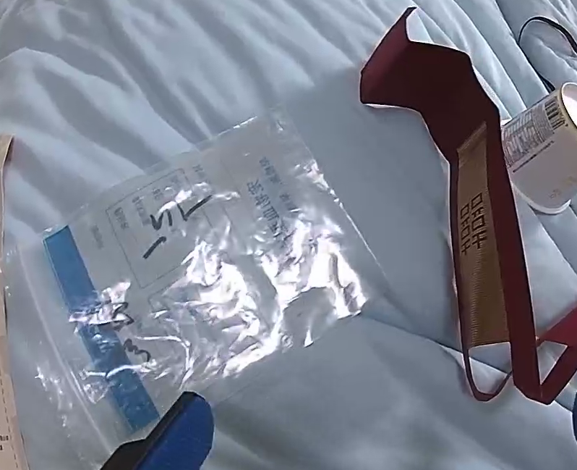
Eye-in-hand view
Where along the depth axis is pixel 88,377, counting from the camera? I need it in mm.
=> 159mm.
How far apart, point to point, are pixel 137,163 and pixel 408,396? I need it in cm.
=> 15.4cm.
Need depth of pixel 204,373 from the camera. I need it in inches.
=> 6.5in.
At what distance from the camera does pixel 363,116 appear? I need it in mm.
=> 212mm.
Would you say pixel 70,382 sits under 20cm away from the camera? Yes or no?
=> Yes.
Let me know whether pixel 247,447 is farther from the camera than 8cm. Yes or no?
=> Yes.
